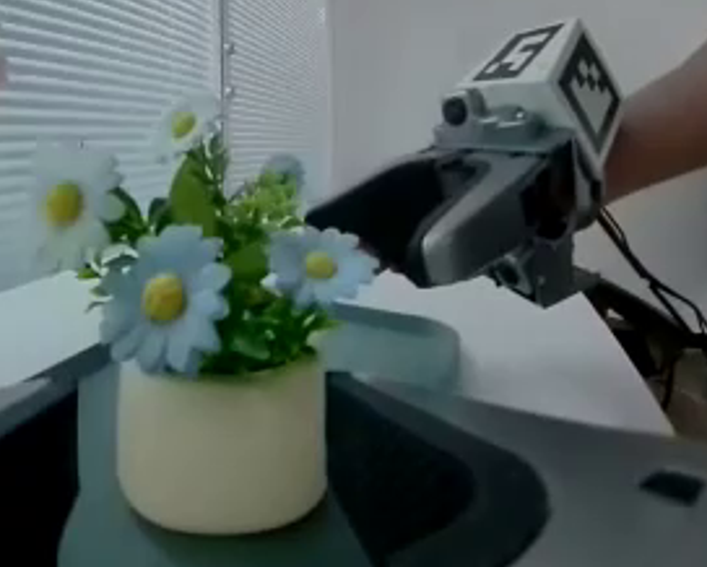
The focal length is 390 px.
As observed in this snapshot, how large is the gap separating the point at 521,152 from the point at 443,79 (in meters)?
1.784

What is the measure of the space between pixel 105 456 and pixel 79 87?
1.628ft

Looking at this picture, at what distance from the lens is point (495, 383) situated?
0.926 ft

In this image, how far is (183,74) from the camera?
628mm

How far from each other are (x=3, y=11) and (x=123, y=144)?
28.2 cm

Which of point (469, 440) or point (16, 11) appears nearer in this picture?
point (469, 440)

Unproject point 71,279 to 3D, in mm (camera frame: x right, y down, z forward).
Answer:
(-341, 10, 401)

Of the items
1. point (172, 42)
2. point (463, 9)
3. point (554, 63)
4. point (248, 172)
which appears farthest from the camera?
point (463, 9)

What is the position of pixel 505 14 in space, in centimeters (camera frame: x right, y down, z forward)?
(79.0, -116.4, 160.2)

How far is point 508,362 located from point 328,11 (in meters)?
1.682

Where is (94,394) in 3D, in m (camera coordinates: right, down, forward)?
(-0.160, 0.081, 0.219)

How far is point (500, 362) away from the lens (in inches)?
12.10

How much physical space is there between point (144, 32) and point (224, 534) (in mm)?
694

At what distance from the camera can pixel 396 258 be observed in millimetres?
270

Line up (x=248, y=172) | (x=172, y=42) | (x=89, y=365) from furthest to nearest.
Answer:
(x=248, y=172) > (x=172, y=42) > (x=89, y=365)

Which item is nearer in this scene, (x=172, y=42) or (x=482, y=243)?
(x=482, y=243)

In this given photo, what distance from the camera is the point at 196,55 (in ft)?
2.150

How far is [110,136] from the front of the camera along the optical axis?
48.4 cm

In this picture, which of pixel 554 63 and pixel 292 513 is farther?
pixel 554 63

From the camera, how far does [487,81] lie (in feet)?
0.721

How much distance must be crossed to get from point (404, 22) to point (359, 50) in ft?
0.831

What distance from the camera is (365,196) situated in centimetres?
25.9

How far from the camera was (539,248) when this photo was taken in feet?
0.716
